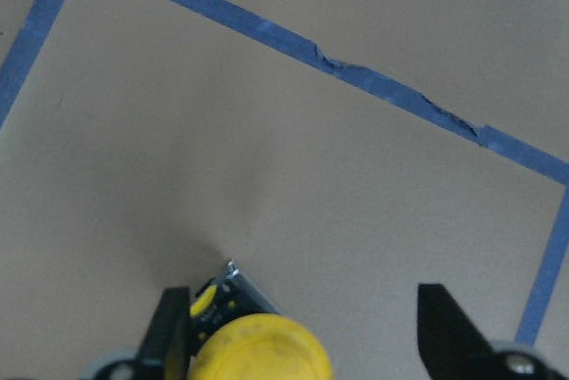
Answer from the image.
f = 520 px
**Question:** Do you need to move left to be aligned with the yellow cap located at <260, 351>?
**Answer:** yes

